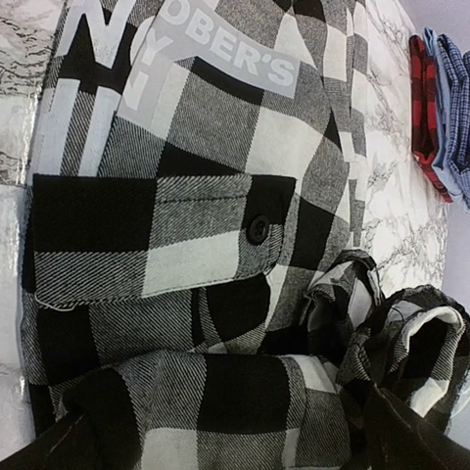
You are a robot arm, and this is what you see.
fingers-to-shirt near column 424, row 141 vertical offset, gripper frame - up: 5.1 centimeters
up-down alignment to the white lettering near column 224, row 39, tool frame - up: 11.7 centimeters
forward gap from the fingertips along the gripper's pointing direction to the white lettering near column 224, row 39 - 10.2 centimeters
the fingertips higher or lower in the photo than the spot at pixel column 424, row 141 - lower
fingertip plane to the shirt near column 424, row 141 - 33.6 centimeters
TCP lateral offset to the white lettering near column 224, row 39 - left: 0.7 centimeters
